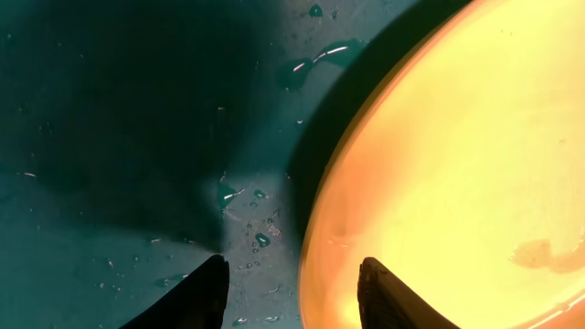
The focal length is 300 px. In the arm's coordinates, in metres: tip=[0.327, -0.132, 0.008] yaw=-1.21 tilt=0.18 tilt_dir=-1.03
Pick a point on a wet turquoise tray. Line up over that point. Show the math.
Wet turquoise tray: pixel (109, 137)
Going straight down, the gripper lands at: (284, 242)
Error right in the image ≈ -0.049 m
Error up in the image ≈ 0.043 m
Image right, in the arm's axes = (cos(yaw), sin(yaw)) = (cos(-1.21), sin(-1.21)) = (0.353, -0.936)
Image up, in the arm's axes = (-sin(yaw), cos(yaw)) = (0.936, 0.353)
Move = error right × image right + error up × image up = -0.049 × (0.353, -0.936) + 0.043 × (0.936, 0.353) = (0.023, 0.061) m
Target = tip + move = (0.327, -0.132) + (0.023, 0.061) = (0.350, -0.071) m
Distance to move = √(0.023² + 0.061²) = 0.065 m
Lined up before the move (within 0.02 m)? 0.065 ≥ 0.02, so no
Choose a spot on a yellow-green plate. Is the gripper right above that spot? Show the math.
Yellow-green plate: pixel (457, 137)
Going straight down, the gripper lands at: (284, 242)
Error right in the image ≈ 0.060 m
Error up in the image ≈ 0.037 m
Image right, in the arm's axes = (cos(yaw), sin(yaw)) = (cos(-1.21), sin(-1.21)) = (0.353, -0.936)
Image up, in the arm's axes = (-sin(yaw), cos(yaw)) = (0.936, 0.353)
Move = error right × image right + error up × image up = 0.060 × (0.353, -0.936) + 0.037 × (0.936, 0.353) = (0.056, -0.043) m
Target = tip + move = (0.327, -0.132) + (0.056, -0.043) = (0.383, -0.175) m
Distance to move = √(0.056² + (-0.043)²) = 0.071 m
Lined up (within 0.02 m)? 0.071 ≥ 0.02, so no
